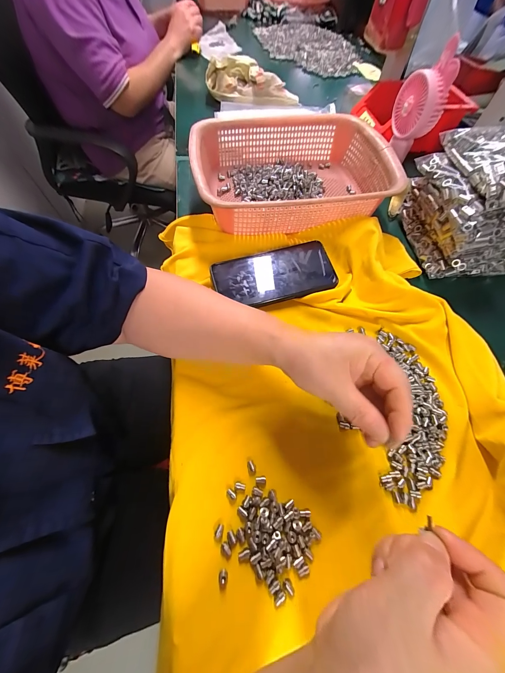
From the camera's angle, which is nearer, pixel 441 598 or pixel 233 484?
pixel 441 598

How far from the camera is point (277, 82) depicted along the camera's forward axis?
0.547 metres

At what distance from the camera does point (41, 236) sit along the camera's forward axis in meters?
0.205

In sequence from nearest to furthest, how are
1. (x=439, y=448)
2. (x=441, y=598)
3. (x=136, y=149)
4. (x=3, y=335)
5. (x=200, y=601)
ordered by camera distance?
(x=441, y=598), (x=3, y=335), (x=200, y=601), (x=439, y=448), (x=136, y=149)

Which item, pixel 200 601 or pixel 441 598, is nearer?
pixel 441 598

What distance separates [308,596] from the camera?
0.677 feet

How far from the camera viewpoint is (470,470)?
0.258 metres

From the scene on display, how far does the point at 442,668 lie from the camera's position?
10.8 centimetres

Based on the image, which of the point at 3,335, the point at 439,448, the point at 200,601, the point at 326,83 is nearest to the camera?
the point at 3,335

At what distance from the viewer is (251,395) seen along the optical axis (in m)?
0.278

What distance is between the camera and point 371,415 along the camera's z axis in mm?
184

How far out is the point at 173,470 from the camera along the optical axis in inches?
9.71

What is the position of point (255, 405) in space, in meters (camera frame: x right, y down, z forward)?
(0.003, 0.075, 0.273)

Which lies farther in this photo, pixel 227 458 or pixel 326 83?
pixel 326 83

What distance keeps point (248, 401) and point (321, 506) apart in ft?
0.392

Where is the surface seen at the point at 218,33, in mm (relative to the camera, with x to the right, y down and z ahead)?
(-107, -948, 785)

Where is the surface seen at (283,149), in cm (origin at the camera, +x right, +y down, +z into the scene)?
(5.5, -33.5, 44.8)

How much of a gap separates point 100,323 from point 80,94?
2.875 feet

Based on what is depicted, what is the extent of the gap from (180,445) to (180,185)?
0.409m

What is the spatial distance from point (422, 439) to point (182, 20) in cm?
111.2

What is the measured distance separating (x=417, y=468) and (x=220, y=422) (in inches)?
8.11

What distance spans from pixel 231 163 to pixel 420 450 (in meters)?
0.519

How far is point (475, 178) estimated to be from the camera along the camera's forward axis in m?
0.293
